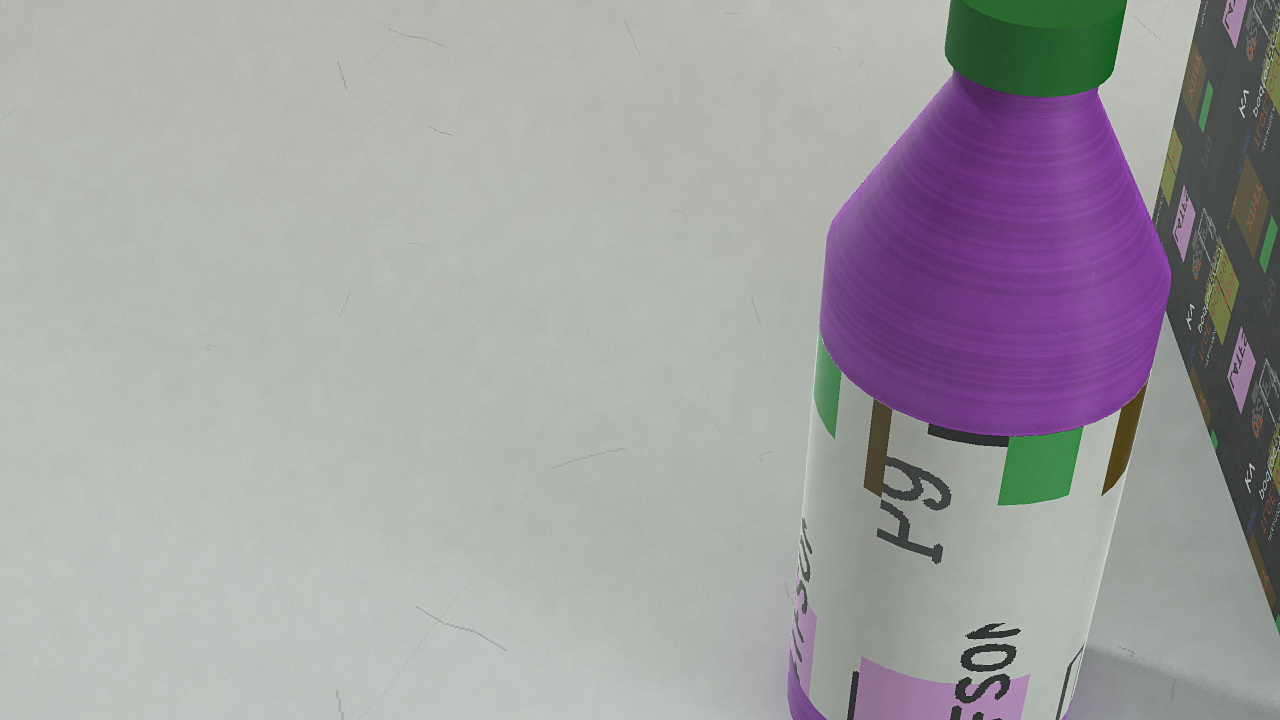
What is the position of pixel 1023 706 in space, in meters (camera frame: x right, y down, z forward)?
(0.082, 0.074, 0.372)

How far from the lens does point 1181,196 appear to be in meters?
0.524

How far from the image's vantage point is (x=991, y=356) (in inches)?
12.22

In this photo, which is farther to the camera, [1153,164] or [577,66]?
[577,66]

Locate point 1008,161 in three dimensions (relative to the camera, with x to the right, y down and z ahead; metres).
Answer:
(0.065, -0.035, 0.305)

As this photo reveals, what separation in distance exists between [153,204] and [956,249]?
1.158 feet

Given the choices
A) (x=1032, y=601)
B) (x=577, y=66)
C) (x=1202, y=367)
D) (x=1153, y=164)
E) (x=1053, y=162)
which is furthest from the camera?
(x=577, y=66)

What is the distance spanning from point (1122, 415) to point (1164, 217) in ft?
0.758

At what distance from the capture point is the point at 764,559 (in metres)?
0.451

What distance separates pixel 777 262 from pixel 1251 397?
0.161 meters

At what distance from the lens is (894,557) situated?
1.139 feet

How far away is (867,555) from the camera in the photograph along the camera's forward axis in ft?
1.155

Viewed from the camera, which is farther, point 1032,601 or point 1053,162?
point 1032,601

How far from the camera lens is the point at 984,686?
1.193 ft

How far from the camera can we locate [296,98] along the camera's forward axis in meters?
0.641

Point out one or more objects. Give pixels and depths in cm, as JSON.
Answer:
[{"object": "bottle", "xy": [977, 385], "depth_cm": 31.5}]

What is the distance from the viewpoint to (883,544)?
347 mm

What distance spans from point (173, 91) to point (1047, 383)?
426 millimetres
